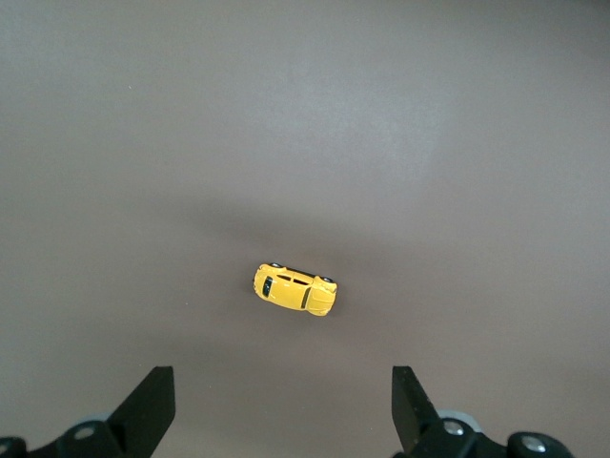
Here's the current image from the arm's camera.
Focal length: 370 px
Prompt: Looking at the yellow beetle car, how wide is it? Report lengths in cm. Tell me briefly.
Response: The estimated width of the yellow beetle car is 4.6cm.

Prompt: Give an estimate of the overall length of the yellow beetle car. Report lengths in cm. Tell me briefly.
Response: The longest measurement of the yellow beetle car is around 10.4cm.

